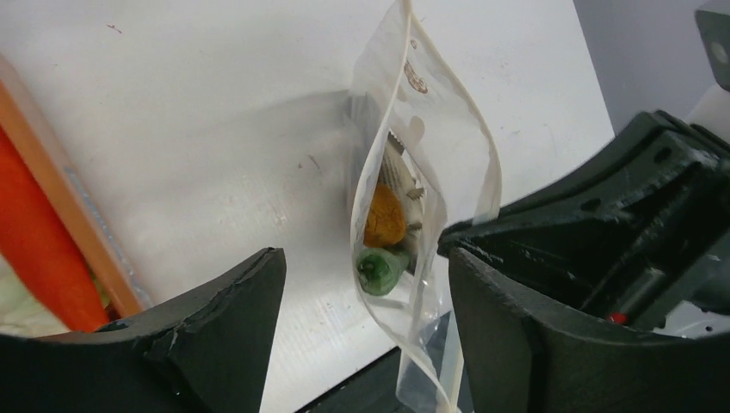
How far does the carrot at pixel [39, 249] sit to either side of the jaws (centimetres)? Left by 15.4 cm
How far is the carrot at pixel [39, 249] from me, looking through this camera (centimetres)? 17.4 cm
